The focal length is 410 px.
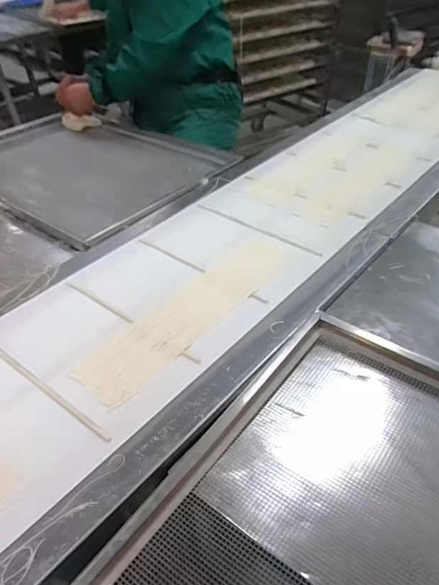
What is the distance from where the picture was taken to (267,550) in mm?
455

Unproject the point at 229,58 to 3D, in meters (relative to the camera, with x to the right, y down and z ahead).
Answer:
(0.040, -0.740, 1.627)

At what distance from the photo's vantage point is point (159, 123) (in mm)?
1662

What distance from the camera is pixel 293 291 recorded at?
2.707 feet

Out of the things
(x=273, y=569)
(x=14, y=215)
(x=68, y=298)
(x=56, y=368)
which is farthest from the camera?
(x=14, y=215)

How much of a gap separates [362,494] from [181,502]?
255 millimetres

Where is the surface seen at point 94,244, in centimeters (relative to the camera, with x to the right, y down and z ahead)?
(-28.4, -8.9, 100.1)

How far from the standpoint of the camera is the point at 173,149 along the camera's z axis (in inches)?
58.49

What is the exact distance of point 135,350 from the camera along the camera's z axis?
0.706 metres

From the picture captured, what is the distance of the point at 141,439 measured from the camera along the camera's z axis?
56.5 cm

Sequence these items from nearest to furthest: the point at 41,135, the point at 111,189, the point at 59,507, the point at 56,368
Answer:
the point at 59,507 → the point at 56,368 → the point at 111,189 → the point at 41,135

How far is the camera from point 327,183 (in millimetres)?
1194

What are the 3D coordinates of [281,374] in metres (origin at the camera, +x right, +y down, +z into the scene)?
(0.105, 0.145, 0.668)

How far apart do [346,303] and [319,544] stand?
500 millimetres

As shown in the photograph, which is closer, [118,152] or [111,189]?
[111,189]

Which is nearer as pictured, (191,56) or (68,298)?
(68,298)

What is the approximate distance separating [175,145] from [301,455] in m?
1.213

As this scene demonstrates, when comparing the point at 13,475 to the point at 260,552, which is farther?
the point at 13,475

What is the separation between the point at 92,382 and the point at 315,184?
0.824 metres

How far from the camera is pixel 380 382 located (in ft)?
2.181

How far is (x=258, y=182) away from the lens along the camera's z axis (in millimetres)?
1220

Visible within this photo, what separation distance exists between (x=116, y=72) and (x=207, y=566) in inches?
59.85

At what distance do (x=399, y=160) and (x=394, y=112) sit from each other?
0.428 metres
